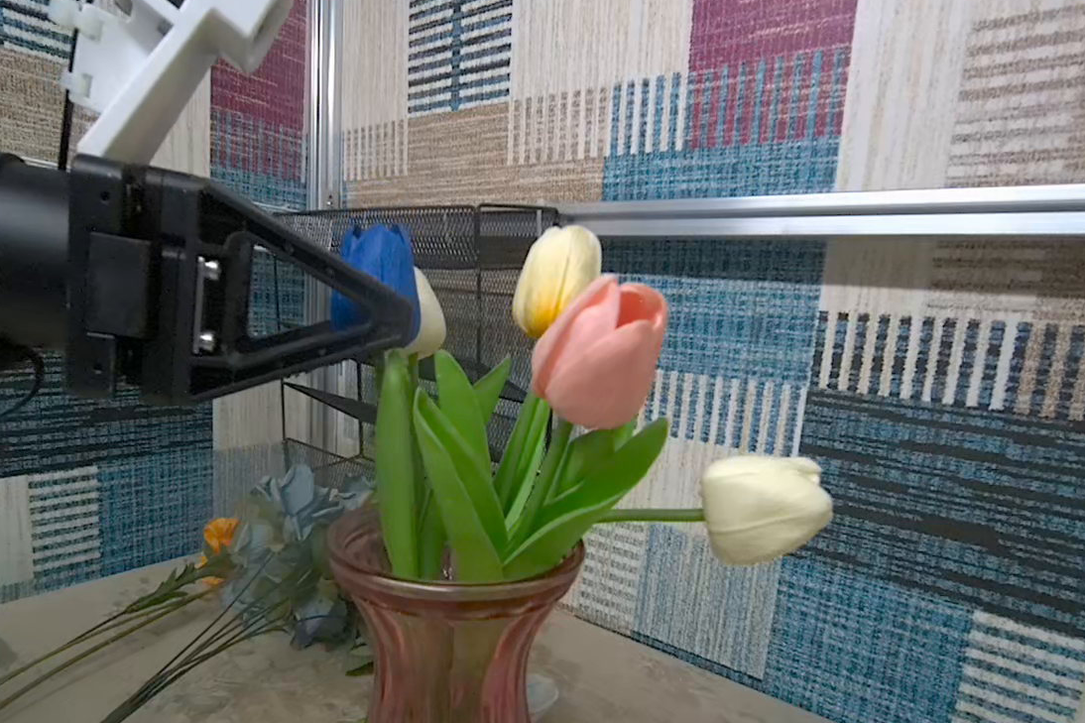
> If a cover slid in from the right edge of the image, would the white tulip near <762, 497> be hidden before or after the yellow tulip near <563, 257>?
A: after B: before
B
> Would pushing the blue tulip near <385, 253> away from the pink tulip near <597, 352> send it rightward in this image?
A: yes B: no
B
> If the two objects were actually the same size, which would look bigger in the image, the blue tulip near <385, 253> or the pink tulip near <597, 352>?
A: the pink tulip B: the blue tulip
A
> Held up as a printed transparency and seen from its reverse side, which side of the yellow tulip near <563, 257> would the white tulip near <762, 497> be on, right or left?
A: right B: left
B
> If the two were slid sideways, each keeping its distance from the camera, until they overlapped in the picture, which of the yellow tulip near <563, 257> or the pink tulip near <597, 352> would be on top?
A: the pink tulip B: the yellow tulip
A
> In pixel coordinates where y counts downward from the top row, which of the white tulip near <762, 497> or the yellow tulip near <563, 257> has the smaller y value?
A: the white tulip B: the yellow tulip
B
